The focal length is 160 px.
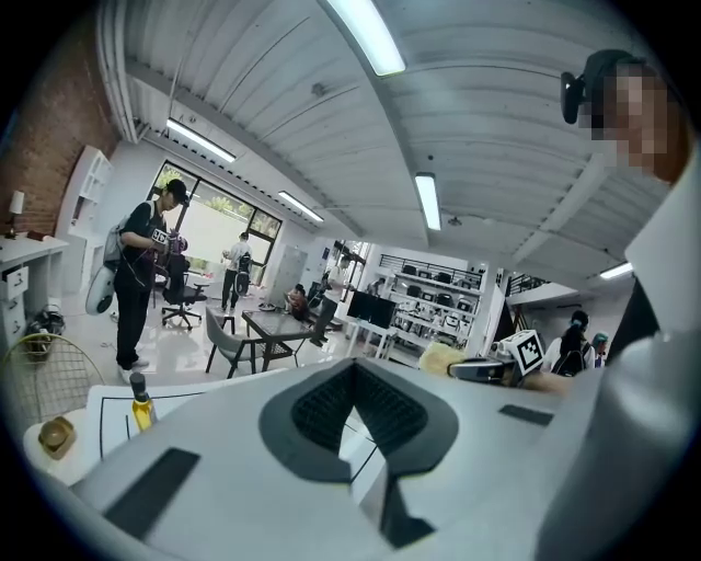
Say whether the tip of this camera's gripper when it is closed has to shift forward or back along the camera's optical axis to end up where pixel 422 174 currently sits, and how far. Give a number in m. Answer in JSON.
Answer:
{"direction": "forward", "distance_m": 1.315}

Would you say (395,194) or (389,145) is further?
(395,194)

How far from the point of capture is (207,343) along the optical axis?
1.658m

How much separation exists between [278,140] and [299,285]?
3.158m

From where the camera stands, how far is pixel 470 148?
45.71 inches

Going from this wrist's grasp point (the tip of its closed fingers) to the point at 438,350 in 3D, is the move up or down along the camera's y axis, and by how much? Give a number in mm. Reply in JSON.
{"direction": "down", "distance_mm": 90}

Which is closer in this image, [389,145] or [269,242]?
[389,145]

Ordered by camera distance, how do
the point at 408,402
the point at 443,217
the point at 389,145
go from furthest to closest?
the point at 443,217 > the point at 389,145 > the point at 408,402

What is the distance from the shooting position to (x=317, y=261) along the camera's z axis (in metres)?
5.698

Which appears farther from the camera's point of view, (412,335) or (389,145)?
(412,335)

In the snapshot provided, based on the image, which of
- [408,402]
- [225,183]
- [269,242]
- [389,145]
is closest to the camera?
[408,402]

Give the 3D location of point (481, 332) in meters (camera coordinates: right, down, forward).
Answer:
(2.612, 1.064, 2.741)

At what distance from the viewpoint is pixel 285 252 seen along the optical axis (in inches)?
174.03

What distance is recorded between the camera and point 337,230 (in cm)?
482.2

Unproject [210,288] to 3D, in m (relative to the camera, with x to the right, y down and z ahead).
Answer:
(-3.087, 0.199, 3.004)

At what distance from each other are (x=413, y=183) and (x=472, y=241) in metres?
2.264

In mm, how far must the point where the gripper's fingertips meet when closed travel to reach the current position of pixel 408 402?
52

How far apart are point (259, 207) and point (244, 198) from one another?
1.559 ft

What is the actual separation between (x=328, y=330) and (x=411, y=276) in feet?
7.854

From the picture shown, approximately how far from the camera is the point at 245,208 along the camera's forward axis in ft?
12.351

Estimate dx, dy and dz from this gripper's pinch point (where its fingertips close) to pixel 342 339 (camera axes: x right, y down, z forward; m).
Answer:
(-0.218, 1.352, 3.662)

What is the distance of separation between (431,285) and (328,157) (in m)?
3.081

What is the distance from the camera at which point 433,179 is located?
1.400 m

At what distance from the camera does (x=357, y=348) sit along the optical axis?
3.399 m

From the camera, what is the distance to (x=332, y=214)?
11.842ft

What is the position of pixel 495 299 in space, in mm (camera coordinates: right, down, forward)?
(4714, 654, 4384)

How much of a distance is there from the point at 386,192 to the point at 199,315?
3733 millimetres
